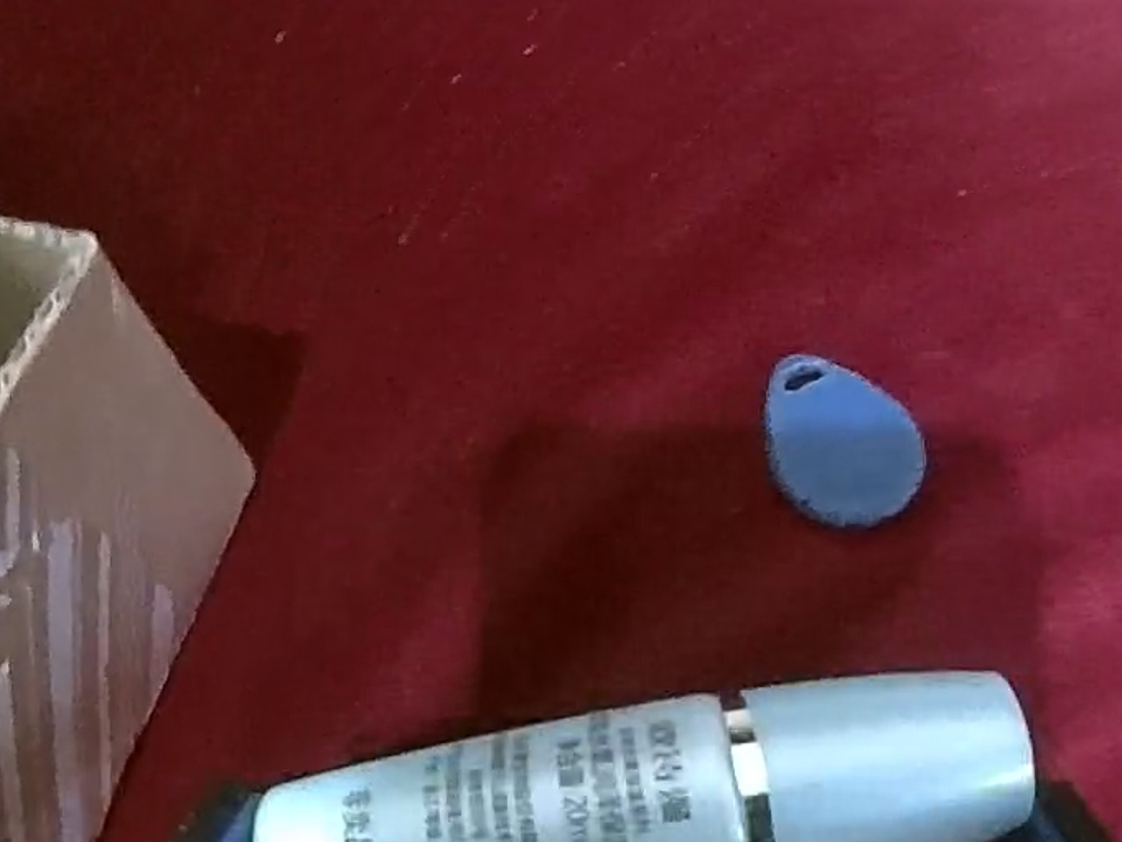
To grasp the blue key fob, the gripper must open about 3.0 cm.
Between the blue key fob and the box, the object deeper in the scene is the blue key fob.
Going straight from the light blue bottle at x=651, y=832 to the blue key fob at x=844, y=462 covers 9.0 cm.
